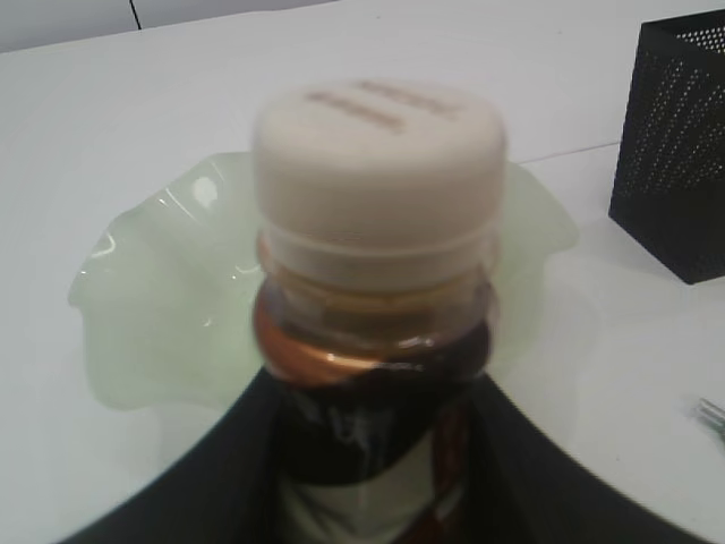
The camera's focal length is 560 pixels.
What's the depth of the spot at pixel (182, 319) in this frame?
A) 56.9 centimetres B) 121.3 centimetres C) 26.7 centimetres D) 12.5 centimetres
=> C) 26.7 centimetres
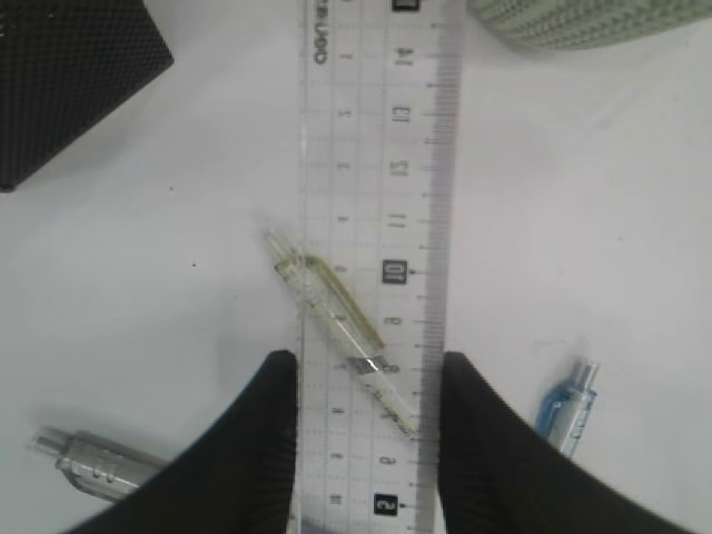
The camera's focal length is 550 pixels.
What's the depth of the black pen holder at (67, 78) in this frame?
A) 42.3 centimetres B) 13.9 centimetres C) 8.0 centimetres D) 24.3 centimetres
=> B) 13.9 centimetres
